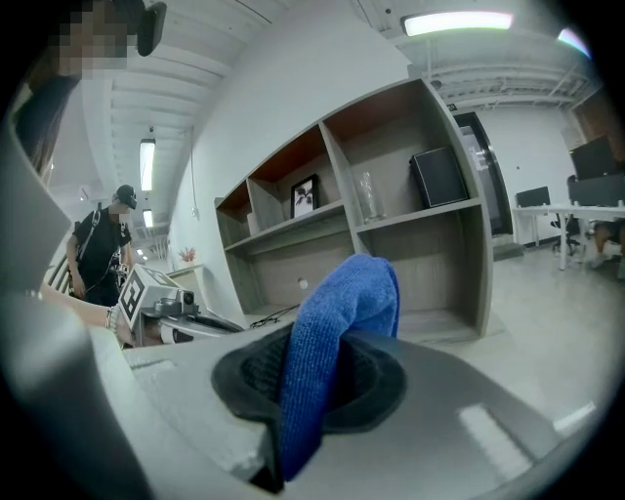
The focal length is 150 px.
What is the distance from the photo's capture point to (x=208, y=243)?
125.3cm

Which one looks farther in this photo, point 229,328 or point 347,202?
point 347,202

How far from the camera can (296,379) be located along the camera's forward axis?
66 mm

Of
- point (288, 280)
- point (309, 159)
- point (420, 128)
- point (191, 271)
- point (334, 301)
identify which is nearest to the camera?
point (334, 301)

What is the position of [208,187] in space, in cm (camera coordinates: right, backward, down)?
(-93.1, -108.2, -55.0)

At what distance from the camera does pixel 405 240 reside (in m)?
0.363

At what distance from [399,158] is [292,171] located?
367mm

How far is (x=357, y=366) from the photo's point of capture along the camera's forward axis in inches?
2.66

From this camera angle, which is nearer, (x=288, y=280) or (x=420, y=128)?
(x=420, y=128)

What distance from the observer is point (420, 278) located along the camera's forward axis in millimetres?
355

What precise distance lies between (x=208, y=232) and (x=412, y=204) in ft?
5.005

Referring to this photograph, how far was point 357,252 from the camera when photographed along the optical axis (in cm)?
30.6

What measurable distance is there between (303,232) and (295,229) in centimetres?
3.3

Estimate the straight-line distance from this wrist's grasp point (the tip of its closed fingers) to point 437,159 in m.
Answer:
0.365

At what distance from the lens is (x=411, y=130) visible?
28.5 centimetres

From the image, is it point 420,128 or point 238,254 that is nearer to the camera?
point 420,128

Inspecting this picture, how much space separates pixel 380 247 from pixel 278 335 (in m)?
0.393

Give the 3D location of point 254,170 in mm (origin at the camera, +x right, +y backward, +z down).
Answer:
(-198, -439, -264)

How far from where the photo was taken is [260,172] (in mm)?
456

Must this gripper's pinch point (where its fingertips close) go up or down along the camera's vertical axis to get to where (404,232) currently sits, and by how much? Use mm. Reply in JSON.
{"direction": "up", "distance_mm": 96}

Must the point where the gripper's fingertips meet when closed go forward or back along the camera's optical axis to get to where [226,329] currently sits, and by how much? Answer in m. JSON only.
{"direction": "forward", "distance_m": 0.050}

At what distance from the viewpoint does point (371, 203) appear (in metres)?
0.340

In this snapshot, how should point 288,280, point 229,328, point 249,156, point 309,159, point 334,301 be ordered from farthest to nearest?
point 249,156 > point 288,280 > point 309,159 > point 229,328 > point 334,301

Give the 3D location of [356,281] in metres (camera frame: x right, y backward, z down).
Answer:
(0.028, -0.091, 0.021)

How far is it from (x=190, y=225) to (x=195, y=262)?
0.489m

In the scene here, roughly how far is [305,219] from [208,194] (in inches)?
48.53

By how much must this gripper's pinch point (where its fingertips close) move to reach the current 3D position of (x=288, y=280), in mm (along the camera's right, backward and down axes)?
(-103, -533, 90)
